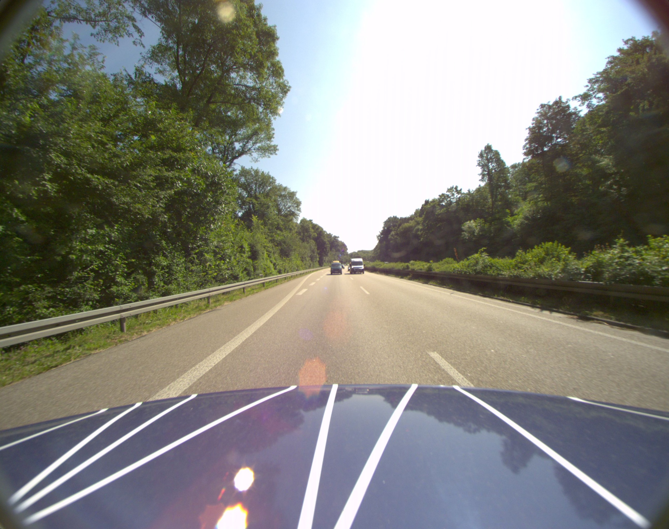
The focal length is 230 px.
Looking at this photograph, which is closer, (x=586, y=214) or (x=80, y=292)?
(x=80, y=292)

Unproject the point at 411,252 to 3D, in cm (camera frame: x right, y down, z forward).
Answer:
(2180, -426, 6767)

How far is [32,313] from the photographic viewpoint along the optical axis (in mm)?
5357

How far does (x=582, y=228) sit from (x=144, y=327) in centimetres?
3394

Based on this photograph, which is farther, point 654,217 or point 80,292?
point 654,217

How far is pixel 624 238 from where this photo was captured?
1924 centimetres

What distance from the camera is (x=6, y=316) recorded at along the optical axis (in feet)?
16.0

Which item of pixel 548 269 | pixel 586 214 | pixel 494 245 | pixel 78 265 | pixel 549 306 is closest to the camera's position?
pixel 78 265

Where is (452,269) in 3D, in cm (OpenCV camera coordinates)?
(702, 15, 1421)

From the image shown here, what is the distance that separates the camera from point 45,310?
17.8 feet

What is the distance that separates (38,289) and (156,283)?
2.81 metres

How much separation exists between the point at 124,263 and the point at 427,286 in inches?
613

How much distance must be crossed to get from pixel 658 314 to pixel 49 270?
1471 centimetres

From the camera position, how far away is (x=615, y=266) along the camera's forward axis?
5864 millimetres

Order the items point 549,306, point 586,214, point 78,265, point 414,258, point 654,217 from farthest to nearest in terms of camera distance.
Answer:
point 414,258 > point 586,214 > point 654,217 > point 549,306 > point 78,265

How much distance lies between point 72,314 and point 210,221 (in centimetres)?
780

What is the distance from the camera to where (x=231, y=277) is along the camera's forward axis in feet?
52.4

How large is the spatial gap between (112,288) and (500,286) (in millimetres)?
14127

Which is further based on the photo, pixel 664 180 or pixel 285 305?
pixel 664 180

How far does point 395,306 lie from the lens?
8.96m

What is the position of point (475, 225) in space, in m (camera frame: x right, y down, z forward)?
(25.27, -7.51, 42.67)

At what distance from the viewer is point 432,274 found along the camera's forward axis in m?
16.6

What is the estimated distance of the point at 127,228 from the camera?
28.7ft
